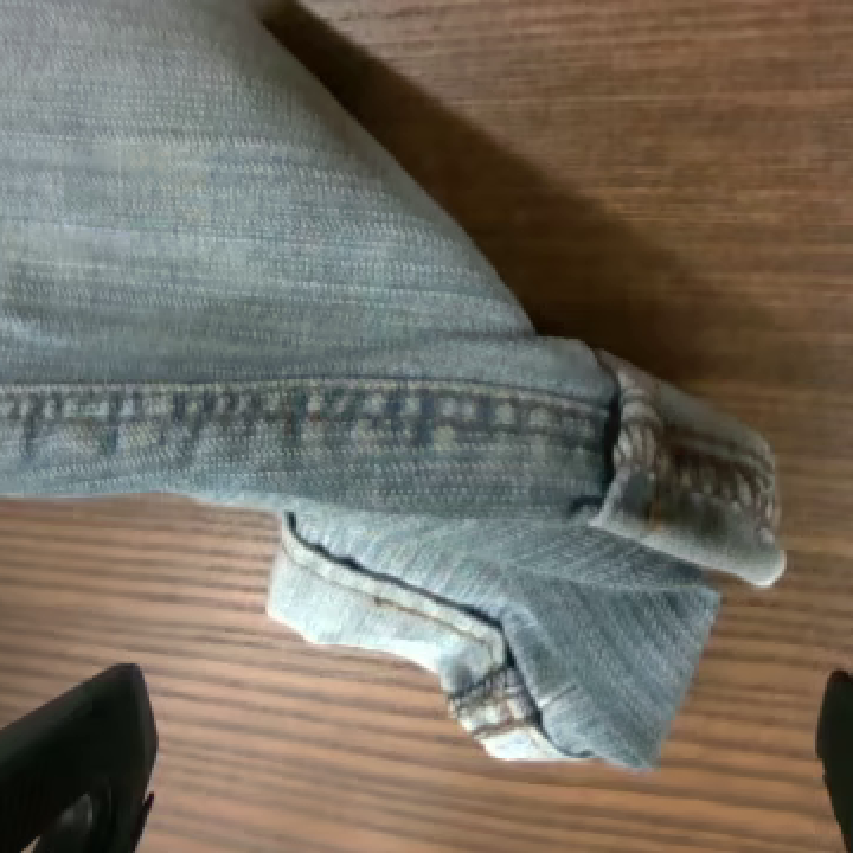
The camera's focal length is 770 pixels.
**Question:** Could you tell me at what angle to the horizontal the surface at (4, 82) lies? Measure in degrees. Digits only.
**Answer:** 25

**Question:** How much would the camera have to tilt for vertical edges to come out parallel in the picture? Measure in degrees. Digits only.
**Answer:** 58

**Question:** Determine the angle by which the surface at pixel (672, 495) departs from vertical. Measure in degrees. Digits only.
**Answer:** 41

